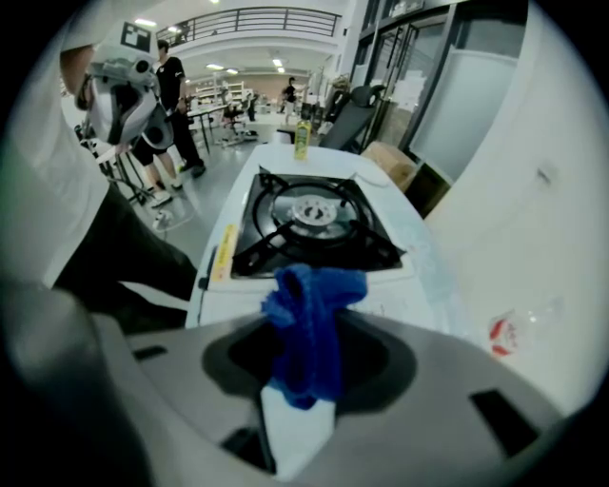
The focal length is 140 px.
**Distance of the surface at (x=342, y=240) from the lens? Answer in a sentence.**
Along the camera's viewing axis, the surface at (x=342, y=240) is 18.2 cm out.

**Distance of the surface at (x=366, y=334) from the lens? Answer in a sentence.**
Along the camera's viewing axis, the surface at (x=366, y=334) is 6.7 cm out.

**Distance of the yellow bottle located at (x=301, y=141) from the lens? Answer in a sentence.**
Along the camera's viewing axis, the yellow bottle located at (x=301, y=141) is 46.1 cm out.

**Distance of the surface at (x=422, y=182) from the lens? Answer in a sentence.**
Along the camera's viewing axis, the surface at (x=422, y=182) is 133.4 cm out.

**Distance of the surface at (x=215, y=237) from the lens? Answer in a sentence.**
Along the camera's viewing axis, the surface at (x=215, y=237) is 25.4 cm out.

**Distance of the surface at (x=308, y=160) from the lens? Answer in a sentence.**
Along the camera's viewing axis, the surface at (x=308, y=160) is 52.5 cm out.

